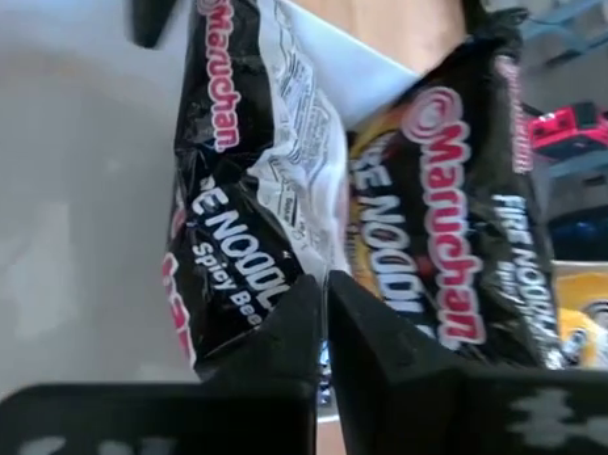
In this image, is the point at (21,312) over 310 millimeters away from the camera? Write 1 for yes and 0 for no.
0

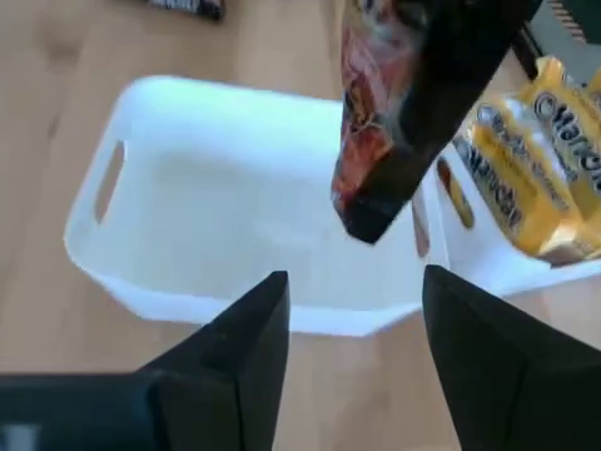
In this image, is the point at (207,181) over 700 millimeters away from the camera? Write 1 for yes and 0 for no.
0

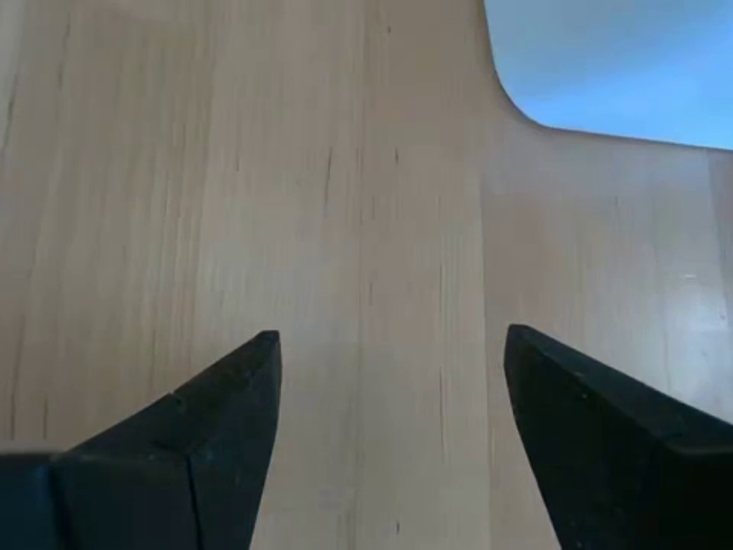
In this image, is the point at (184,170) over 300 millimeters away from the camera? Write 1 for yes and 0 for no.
0

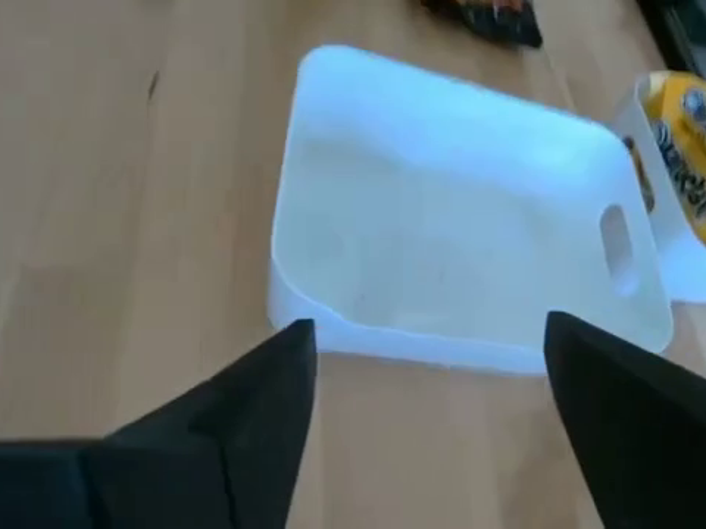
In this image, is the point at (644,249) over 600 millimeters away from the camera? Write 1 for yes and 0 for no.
0

